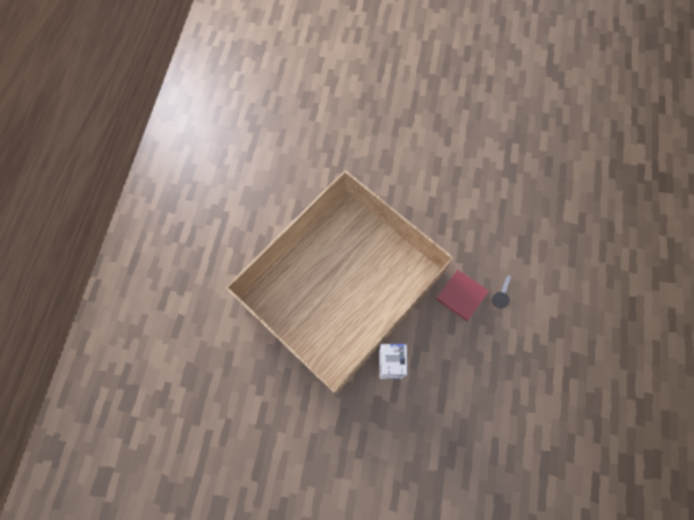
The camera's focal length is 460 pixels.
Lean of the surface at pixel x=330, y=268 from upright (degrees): 90°
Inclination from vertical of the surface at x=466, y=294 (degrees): 90°
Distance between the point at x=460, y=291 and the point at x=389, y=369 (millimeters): 168 mm
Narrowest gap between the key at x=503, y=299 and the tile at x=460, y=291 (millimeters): 9 mm
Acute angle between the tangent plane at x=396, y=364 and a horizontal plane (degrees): 0°
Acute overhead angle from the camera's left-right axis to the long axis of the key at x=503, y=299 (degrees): 75°
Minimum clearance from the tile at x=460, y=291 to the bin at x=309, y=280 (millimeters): 12 mm
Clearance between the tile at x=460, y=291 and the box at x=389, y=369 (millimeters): 88 mm
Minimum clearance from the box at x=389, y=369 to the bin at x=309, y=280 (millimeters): 6 mm
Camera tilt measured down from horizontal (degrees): 72°
